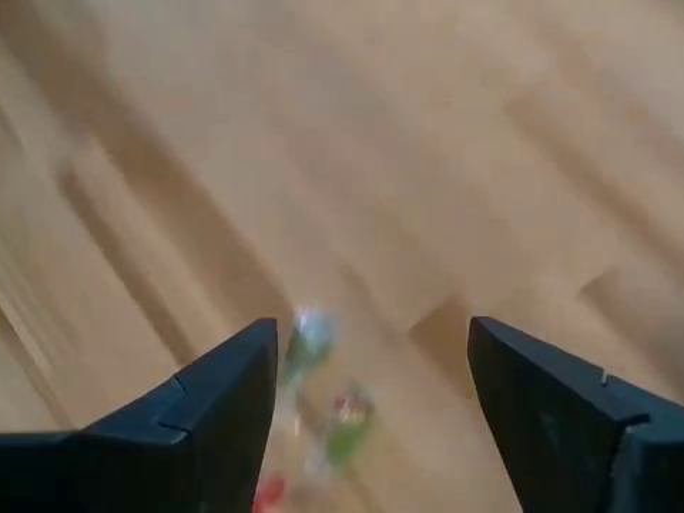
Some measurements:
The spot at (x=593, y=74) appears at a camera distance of 0.276 metres.
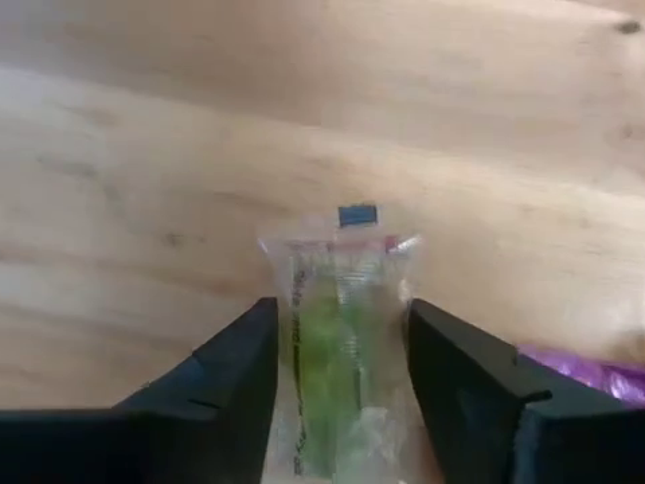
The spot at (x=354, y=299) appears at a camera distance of 0.102 metres.
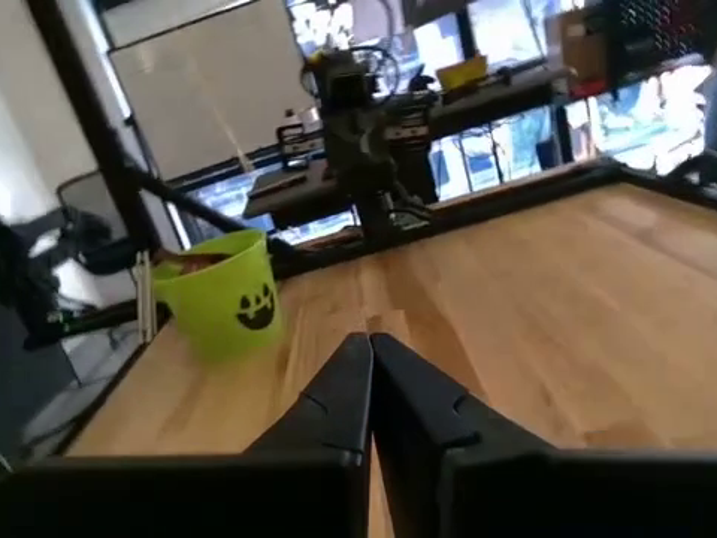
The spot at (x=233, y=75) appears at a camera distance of 3.100 metres.
